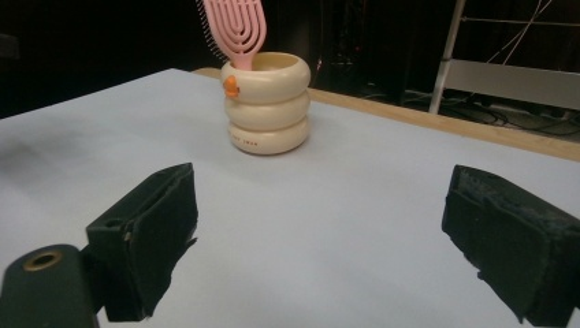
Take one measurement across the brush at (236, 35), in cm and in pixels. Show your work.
Actual size ≈ 5.7 cm
Opposite edges: (212, 35), (264, 35)
Size in pixels = 264 − 212 = 52 px
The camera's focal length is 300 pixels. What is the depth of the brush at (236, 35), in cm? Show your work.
Distance from the camera = focal length × actual size / size in pixels = 300 × 5.7 / 52 = 32.9 cm
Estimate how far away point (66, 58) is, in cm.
75.6
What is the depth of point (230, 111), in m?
0.334
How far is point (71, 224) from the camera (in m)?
0.267
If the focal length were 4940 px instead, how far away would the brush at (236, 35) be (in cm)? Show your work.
Distance from the camera = focal length × actual size / size in pixels = 4940 × 5.7 / 52 = 541.5 cm
